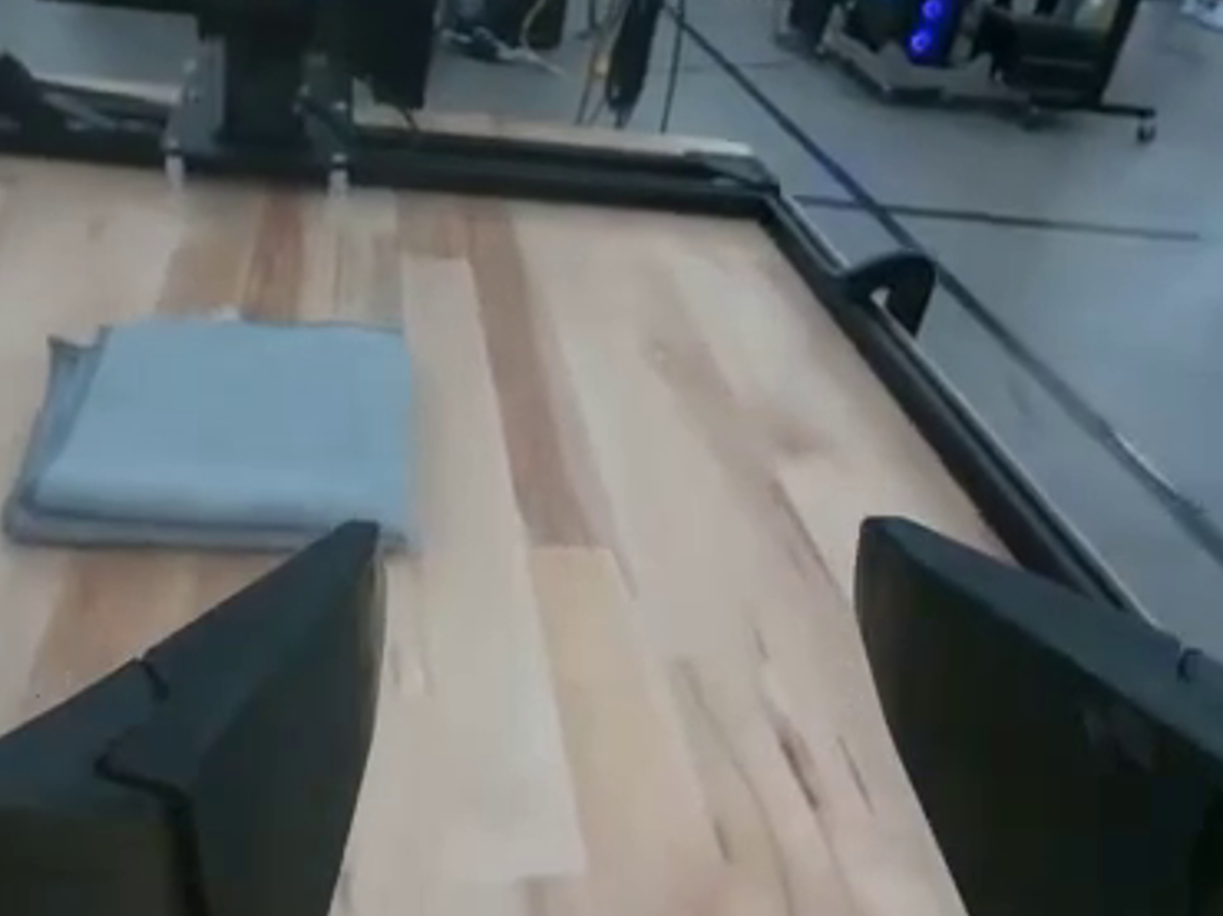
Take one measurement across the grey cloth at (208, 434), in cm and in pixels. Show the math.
Real size ≈ 15.5 cm
Edges: (31, 434), (411, 434)
Apparent size = 411 - 31 = 380 px
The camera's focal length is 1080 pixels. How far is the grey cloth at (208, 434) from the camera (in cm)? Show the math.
Distance = focal length · real size / apparent size = 1080 · 15.5 / 380 = 44.1 cm
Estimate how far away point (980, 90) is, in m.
4.455
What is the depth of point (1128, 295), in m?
3.156
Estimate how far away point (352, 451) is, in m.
0.452
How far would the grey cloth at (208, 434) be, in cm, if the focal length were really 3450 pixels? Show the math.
Distance = focal length · real size / apparent size = 3450 · 15.5 / 380 = 140.7 cm
